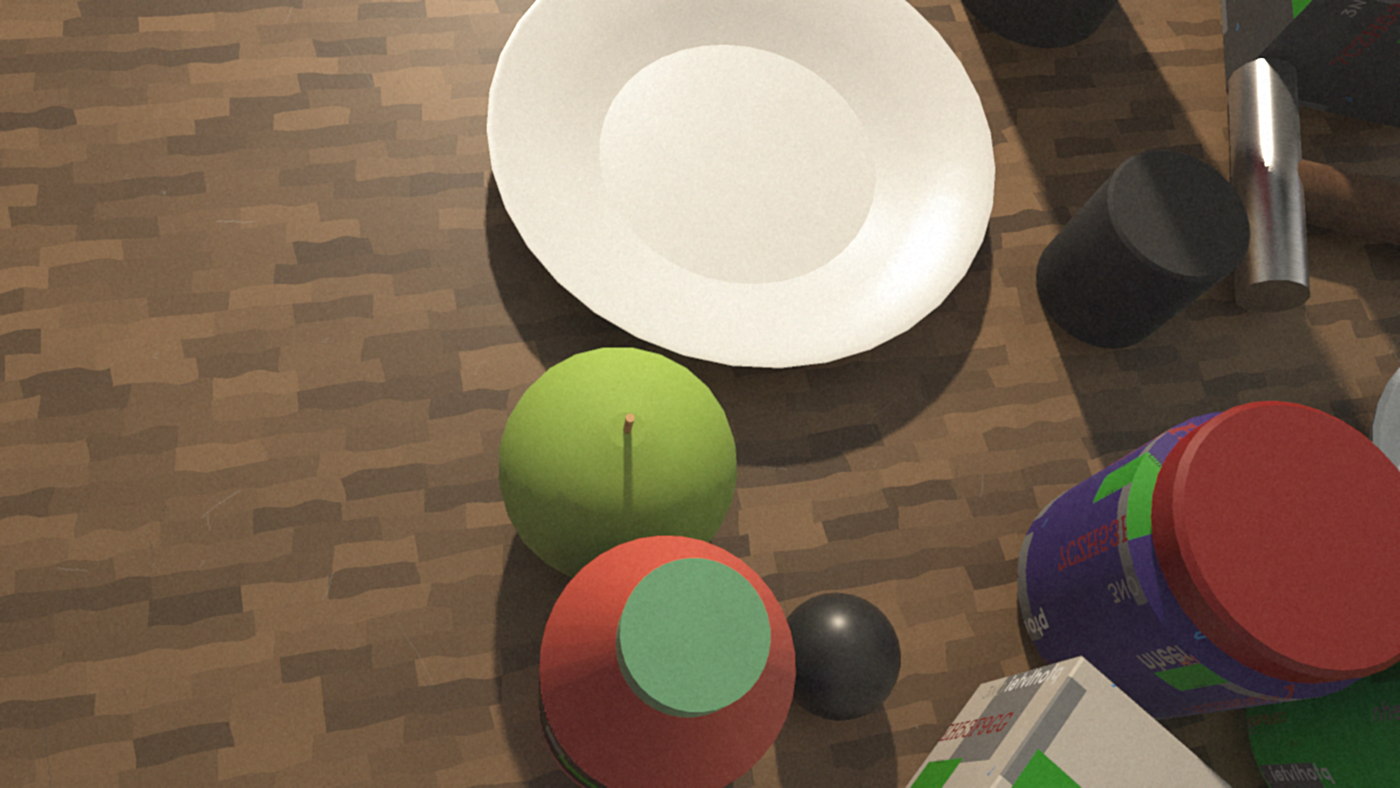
**From the camera, how far is the jar at 1224,563 (centimeters)? A rough figure will do.**
28 cm

**From the camera, how far is pixel 638,292 (centimeters)? A rough figure will do.**
38 cm

**From the camera, how far is the hammer at 1291,190 (centimeters)? A rough figure will do.**
42 cm

**From the camera, how far is pixel 1094,620 (centimeters)? A rough figure will do.**
32 cm

**From the camera, how far is the plate at 743,169 (centimeters)? A rough figure will do.**
42 cm

**From the camera, how far is the cylinder at 1142,249 (centimeters)? A rough figure will do.**
36 cm

**How far are the plate at 743,169 and the hammer at 1291,190 from each other (centimeters)? A rough figure will do.**
22 cm

